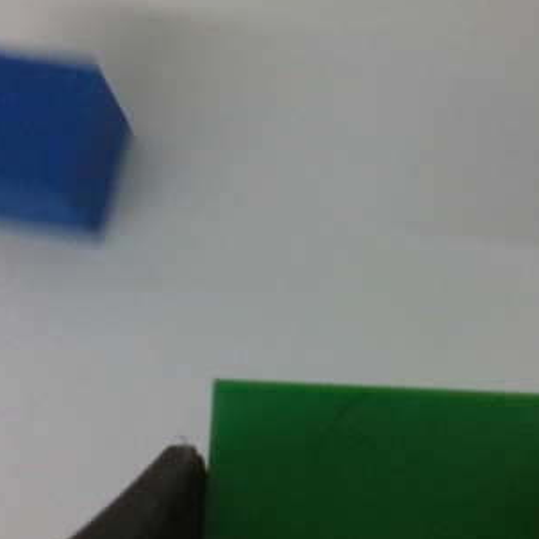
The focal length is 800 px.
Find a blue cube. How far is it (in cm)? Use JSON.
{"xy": [22, 141], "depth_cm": 25.9}
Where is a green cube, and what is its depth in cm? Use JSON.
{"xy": [388, 489], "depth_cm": 10.4}
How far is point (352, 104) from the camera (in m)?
0.32
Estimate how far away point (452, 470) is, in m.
0.10
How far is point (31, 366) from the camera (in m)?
0.29
